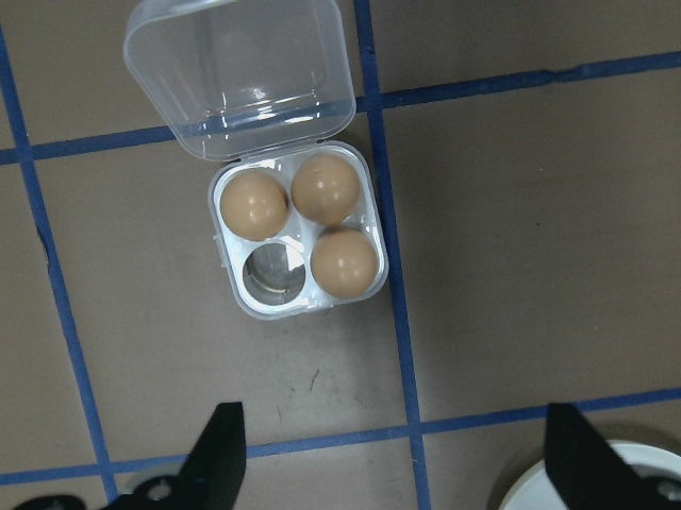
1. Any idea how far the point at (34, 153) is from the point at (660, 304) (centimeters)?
around 44.9cm
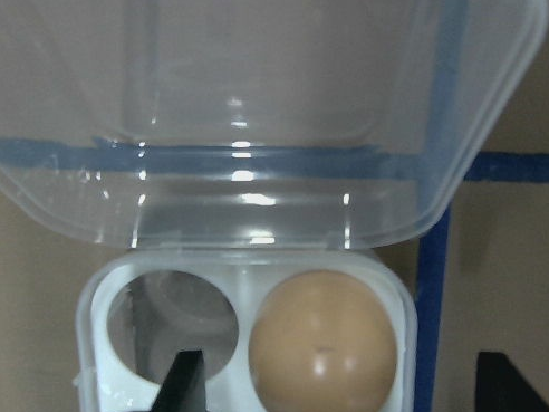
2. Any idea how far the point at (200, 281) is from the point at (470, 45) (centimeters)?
around 12.1cm
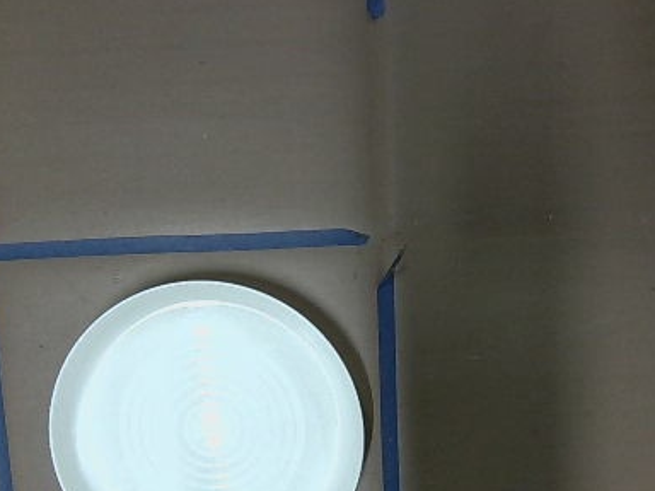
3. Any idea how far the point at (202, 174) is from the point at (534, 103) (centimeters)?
around 19.0cm
